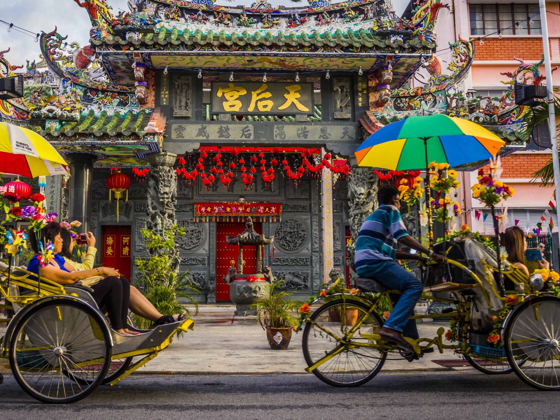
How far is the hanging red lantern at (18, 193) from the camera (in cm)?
555.9
